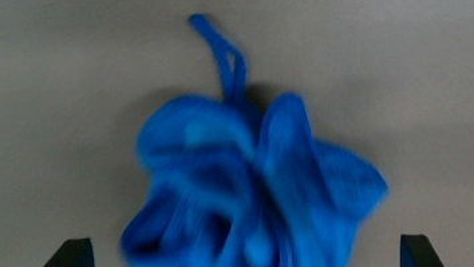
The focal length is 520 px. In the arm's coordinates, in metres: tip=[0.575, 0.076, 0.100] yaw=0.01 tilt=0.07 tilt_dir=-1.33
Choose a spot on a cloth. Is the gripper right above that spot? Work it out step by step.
Cloth: pixel (239, 243)
Going straight down, the gripper lands at: (252, 179)
Error right in the picture ≈ -0.006 m
Error up in the picture ≈ -0.028 m
Picture right, in the arm's axes = (cos(yaw), sin(yaw)) = (cos(0.01), sin(0.01)) = (1.000, 0.010)
Picture up, in the arm's axes = (-sin(yaw), cos(yaw)) = (-0.010, 1.000)
Move = error right × picture right + error up × picture up = -0.006 × (1.000, 0.010) + (-0.028) × (-0.010, 1.000) = (-0.006, -0.028) m
New position = tip + move = (0.575, 0.076) + (-0.006, -0.028) = (0.569, 0.048) m
Length of the move = √((-0.006)² + (-0.028)²) = 0.029 m
Lined up (within 0.02 m)? 0.029 ≥ 0.02, so no
